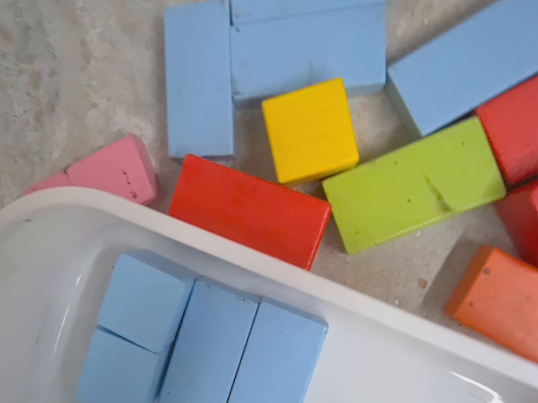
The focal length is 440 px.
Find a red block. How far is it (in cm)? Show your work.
Pixel: (265, 216)
Edges: (177, 186), (322, 237)
Size in pixels = √((322 − 177)² + (237 − 186)²) = 154 px
True size ≈ 5.8 cm
Distance from the camera = focal length × true size ÷ size in pixels = 440 × 5.8 ÷ 154 = 16.6 cm
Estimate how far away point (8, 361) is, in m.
0.190
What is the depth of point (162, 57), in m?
0.197
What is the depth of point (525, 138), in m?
0.156
